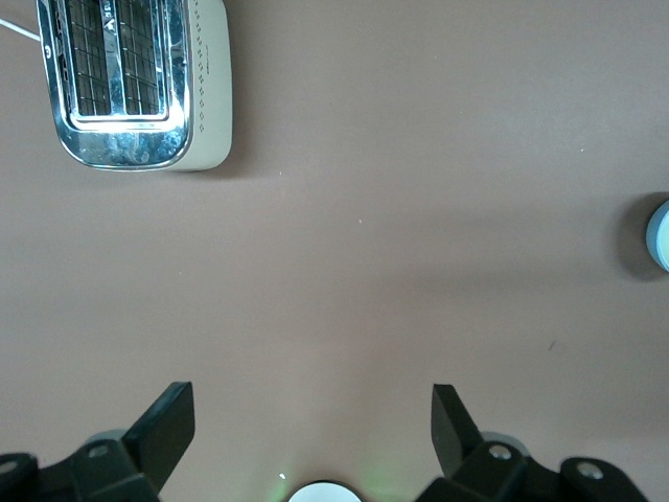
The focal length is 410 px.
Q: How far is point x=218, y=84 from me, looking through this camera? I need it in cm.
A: 50.6 cm
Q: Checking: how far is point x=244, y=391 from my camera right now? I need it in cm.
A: 68.6 cm
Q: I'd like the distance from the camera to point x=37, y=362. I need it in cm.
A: 68.4 cm
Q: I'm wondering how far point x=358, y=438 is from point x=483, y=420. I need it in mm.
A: 217 mm
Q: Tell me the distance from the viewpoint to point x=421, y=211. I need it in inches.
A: 24.2 in
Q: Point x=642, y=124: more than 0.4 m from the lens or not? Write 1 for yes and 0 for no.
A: 1
